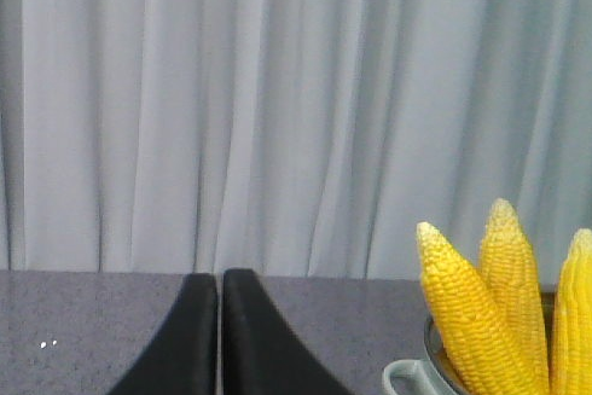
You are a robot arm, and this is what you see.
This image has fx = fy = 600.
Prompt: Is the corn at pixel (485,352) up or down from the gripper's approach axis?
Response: Move down.

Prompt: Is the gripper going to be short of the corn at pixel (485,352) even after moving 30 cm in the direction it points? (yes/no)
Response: No.

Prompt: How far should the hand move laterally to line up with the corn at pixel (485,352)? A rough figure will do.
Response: It's 18 cm to the right.

